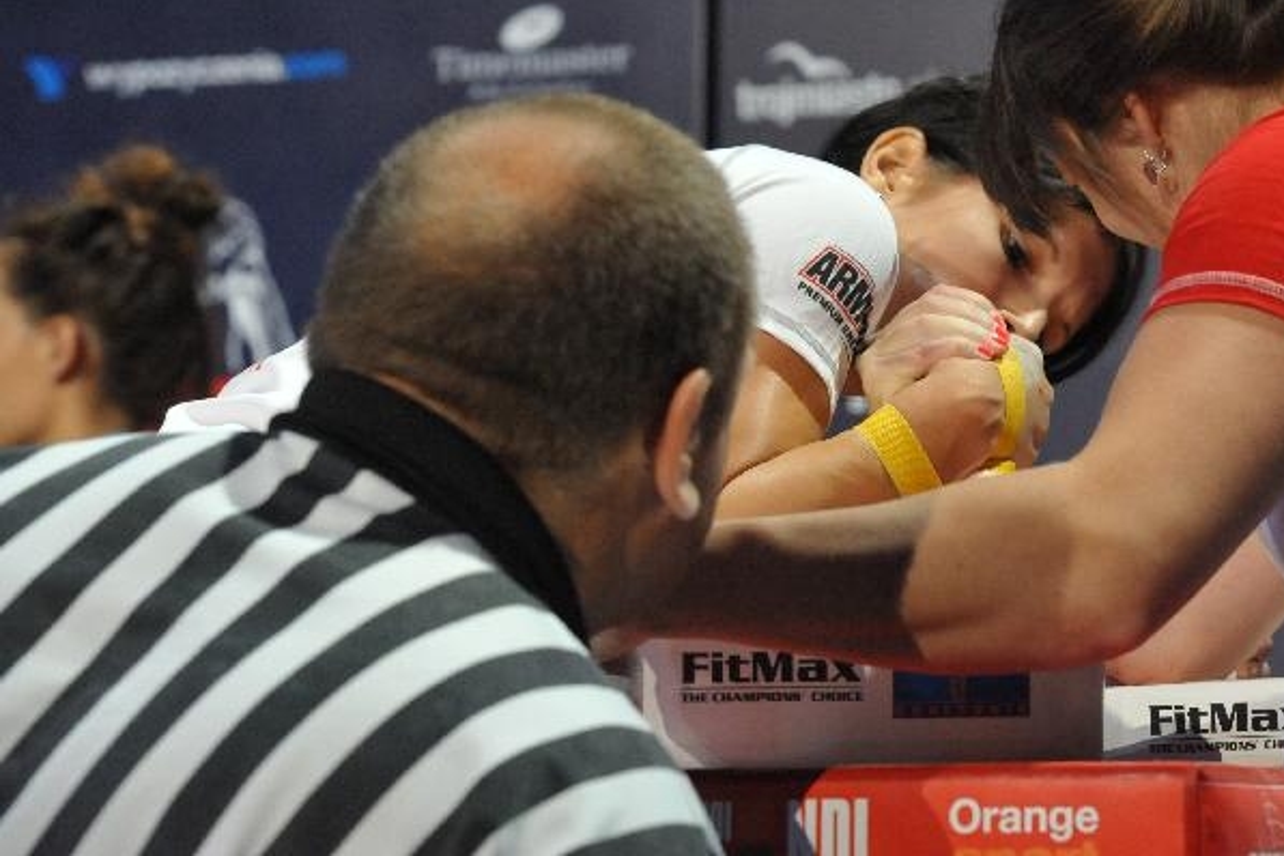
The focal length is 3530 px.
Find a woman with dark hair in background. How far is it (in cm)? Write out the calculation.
Pixel: (874, 310)
Endpoints: (168, 422), (1140, 259)
Size in pixels = √((1140 − 168)² + (422 − 259)²) = 986 px
True size ≈ 67.0 cm
Distance from the camera = focal length × true size ÷ size in pixels = 3530 × 67.0 ÷ 986 = 239.9 cm
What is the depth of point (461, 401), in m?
1.650
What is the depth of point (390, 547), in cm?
161.7
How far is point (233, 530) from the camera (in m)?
1.628
